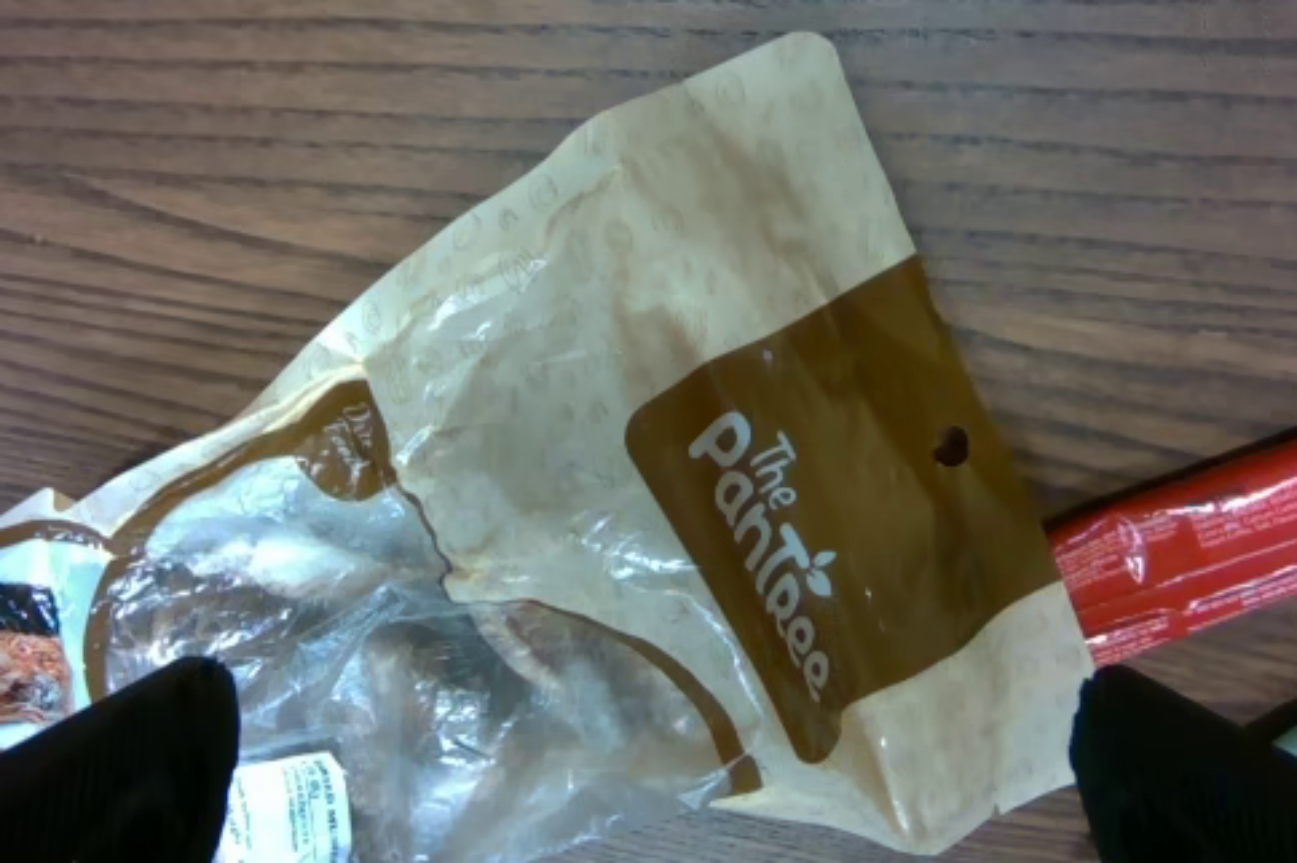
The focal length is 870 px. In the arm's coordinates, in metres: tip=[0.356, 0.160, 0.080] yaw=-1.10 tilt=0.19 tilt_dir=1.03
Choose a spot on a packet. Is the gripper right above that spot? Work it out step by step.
Packet: at (596, 553)
Going straight down, the gripper lands at: (693, 516)
Offset right in the picture: about -0.017 m
Offset up in the picture: about -0.008 m
Picture right, in the arm's axes = (cos(yaw), sin(yaw)) = (cos(-1.10), sin(-1.10)) = (0.454, -0.891)
Picture up, in the arm's axes = (-sin(yaw), cos(yaw)) = (0.891, 0.454)
Move = offset right * picture right + offset up * picture up = -0.017 * (0.454, -0.891) + (-0.008) * (0.891, 0.454) = (-0.015, 0.012) m
New position = tip + move = (0.356, 0.160) + (-0.015, 0.012) = (0.341, 0.172) m
Length of the move = sqrt((-0.015)^2 + 0.012^2) = 0.019 m
Lined up (within 0.02 m)? 0.019 < 0.02, so yes
